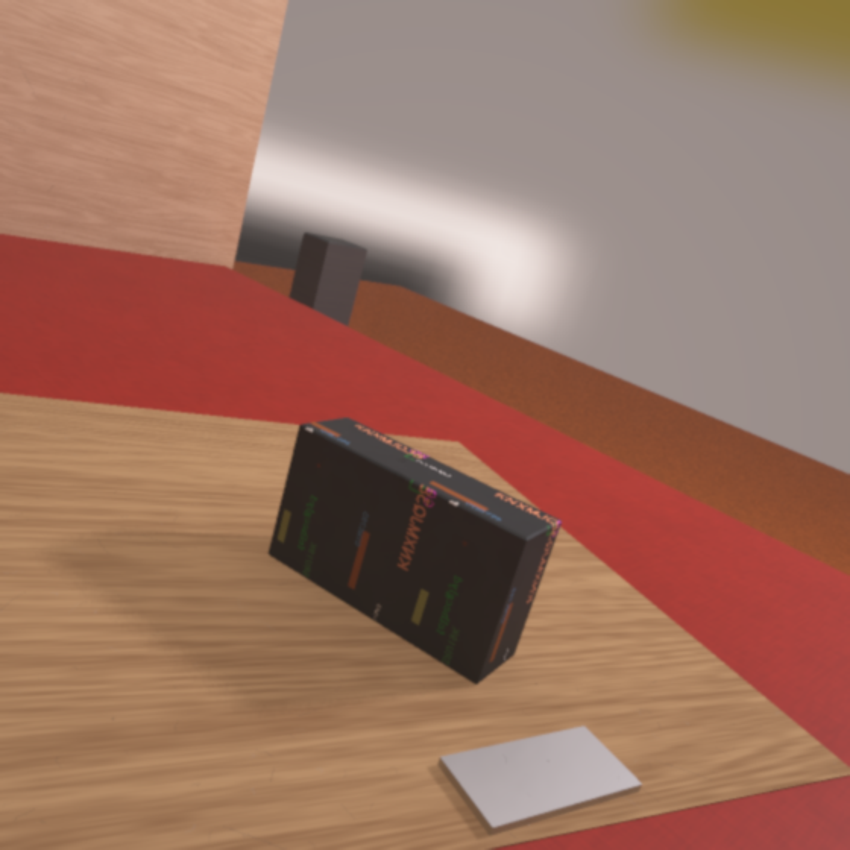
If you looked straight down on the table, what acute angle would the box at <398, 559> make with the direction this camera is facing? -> About 61°.
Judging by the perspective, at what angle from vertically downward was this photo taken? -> About 74°.
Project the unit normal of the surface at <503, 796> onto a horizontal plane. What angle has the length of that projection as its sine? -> About 0°.
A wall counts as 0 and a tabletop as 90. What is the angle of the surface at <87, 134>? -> About 0°.
